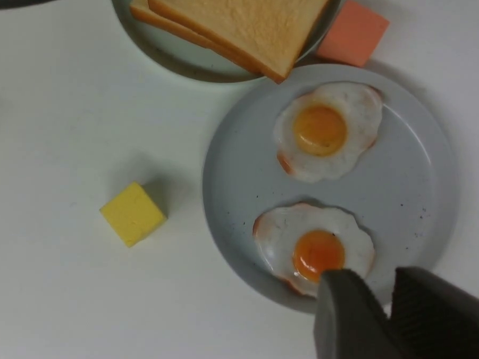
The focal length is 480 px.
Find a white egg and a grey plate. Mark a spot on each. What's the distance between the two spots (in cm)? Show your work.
White egg: pixel (327, 123), depth ≈ 37.1 cm
Grey plate: pixel (398, 190), depth ≈ 37.3 cm
Offset across the image ≈ 7.6 cm
Depth offset = 37.3 − 37.1 = 0.2 cm
Distance = √(offset across the image² + depth offset²) = √(7.6² + 0.2²) = 7.6 cm
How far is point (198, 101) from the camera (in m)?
0.39
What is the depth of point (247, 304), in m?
0.37
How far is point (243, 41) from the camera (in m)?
0.36
